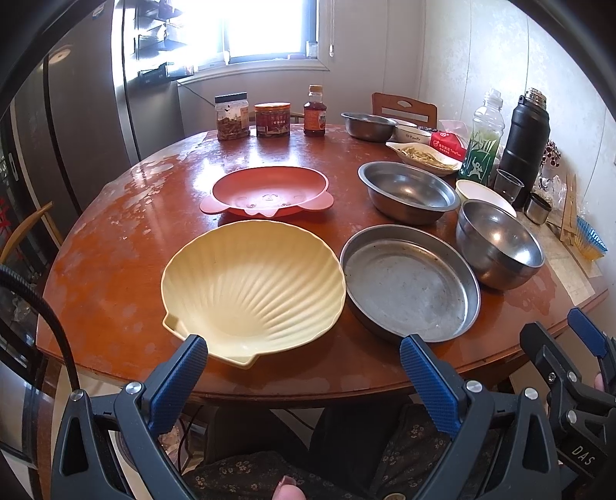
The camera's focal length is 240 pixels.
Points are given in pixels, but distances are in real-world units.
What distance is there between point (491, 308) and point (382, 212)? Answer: Best guess: 0.183 m.
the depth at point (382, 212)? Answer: About 0.296 m.
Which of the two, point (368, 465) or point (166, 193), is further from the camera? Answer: Point (166, 193) is deeper.
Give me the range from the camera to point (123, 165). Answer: 0.708 m from the camera.
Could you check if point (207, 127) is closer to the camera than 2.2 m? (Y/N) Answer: Y
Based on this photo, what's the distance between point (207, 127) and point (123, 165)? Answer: It comes to 0.694 m.
